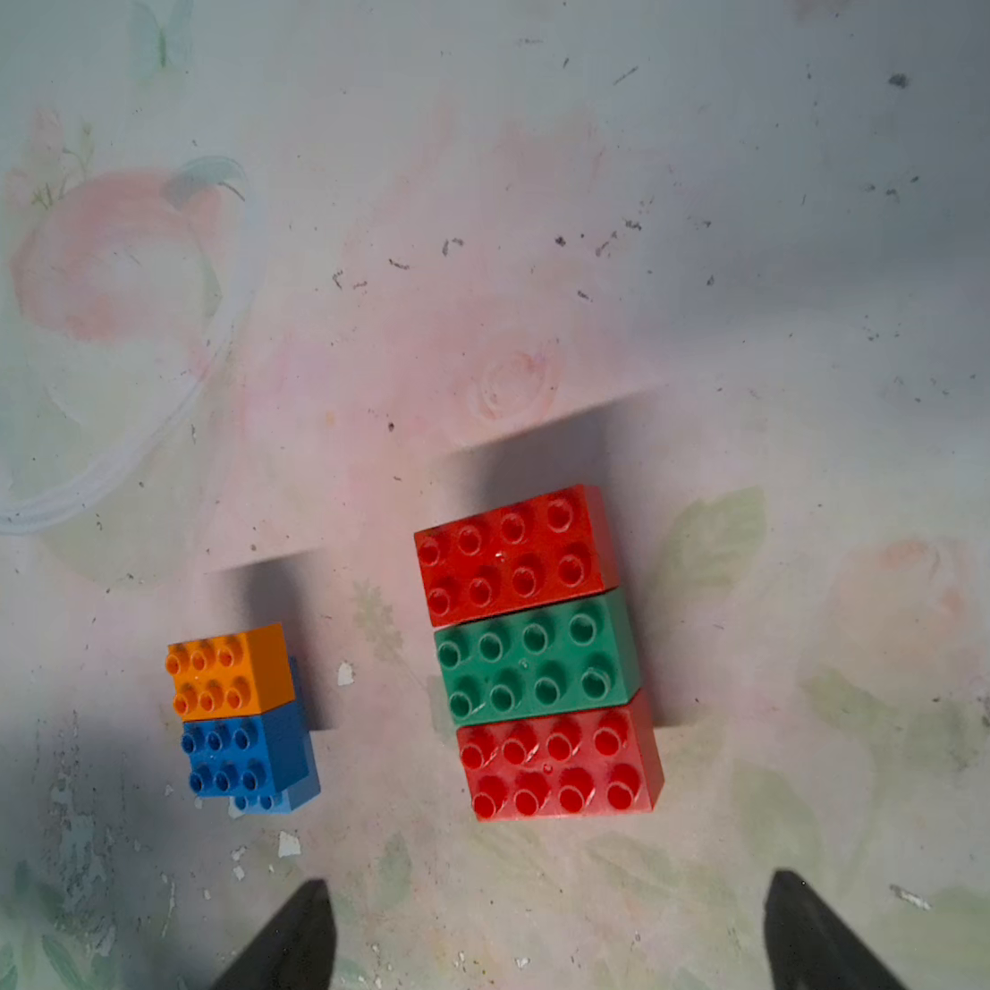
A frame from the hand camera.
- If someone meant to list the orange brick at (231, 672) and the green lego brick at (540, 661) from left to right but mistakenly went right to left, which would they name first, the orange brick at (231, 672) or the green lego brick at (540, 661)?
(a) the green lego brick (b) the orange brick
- (a) the green lego brick
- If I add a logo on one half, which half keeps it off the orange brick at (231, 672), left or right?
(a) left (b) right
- (b) right
